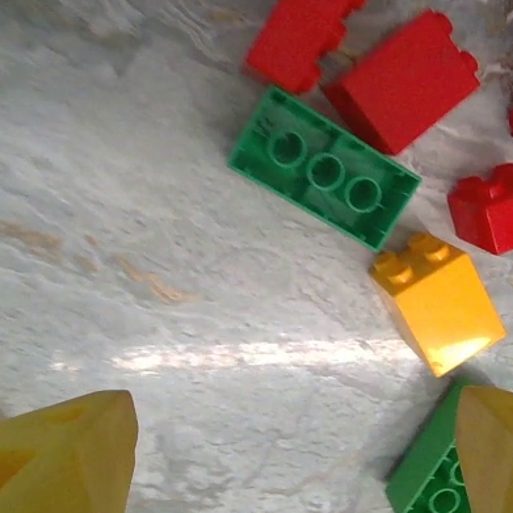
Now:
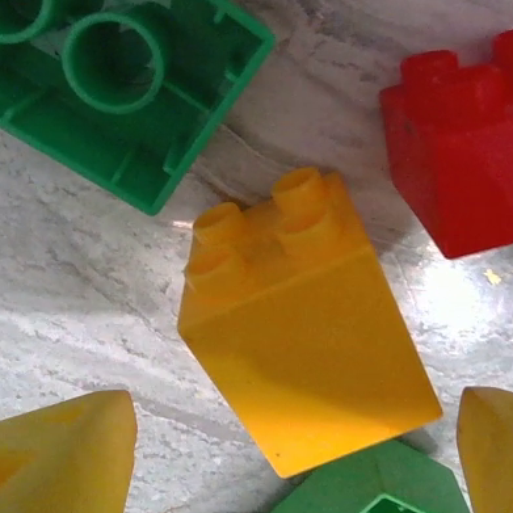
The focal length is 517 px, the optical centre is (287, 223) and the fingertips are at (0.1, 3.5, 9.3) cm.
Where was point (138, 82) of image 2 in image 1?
[371, 200]
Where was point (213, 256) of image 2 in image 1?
[398, 269]
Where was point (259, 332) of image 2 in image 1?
[426, 295]
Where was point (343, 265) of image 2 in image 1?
[457, 262]
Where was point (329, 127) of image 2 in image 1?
[426, 215]
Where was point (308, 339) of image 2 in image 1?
[446, 297]
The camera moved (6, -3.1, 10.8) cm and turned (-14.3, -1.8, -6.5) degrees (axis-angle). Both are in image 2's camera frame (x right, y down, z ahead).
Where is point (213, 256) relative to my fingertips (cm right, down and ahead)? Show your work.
In image 1: (398, 269)
Lens distortion: small
Without the rotation = (398, 269) rotated by (14.3, 1.8, 6.5) degrees = (417, 153)
Parallax in x = 417 - 213 = 204 px
Pixels from centre = 417 - 287 = 130 px
Depth = (focal length × move right - pixels from centre × move ahead) / parallax = (517 × 6 - 130 × 10.8) / 204 = (3102 - 1404) / 204 = 1698 / 204 = 8.3 cm
Right of the camera = (x - centre x) × depth / focal length = (213 - 287) × 8.3 / 517 = -1.2 cm
Down from the camera = (y - centre y) × depth / focal length = (256 - 223) × 8.3 / 517 = 0.5 cm
Offset = (right, down, depth) - fingertips = (-1.2, 0.5, 8.3) - (0.1, 3.5, 9.3) = (-1.3, -3.0, -1.0) cm
If I closed now, would that point be between the fingertips? no
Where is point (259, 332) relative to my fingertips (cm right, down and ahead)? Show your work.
In image 1: (426, 295)
Lens distortion: small
Without the rotation = (426, 295) rotated by (14.3, 1.8, 6.5) degrees = (441, 182)
Parallax in x = 441 - 259 = 182 px
Pixels from centre = 441 - 287 = 154 px
Depth = (focal length × move right - pixels from centre × move ahead) / parallax = (517 × 6 - 154 × 10.8) / 182 = (3102 - 1663.2) / 182 = 1438.8 / 182 = 7.9 cm
Right of the camera = (x - centre x) × depth / focal length = (259 - 287) × 7.9 / 517 = -0.4 cm
Down from the camera = (y - centre y) × depth / focal length = (332 - 223) × 7.9 / 517 = 1.7 cm
Offset = (right, down, depth) - fingertips = (-0.4, 1.7, 7.9) - (0.1, 3.5, 9.3) = (-0.5, -1.8, -1.4) cm
If I closed now, would that point be between the fingertips? no
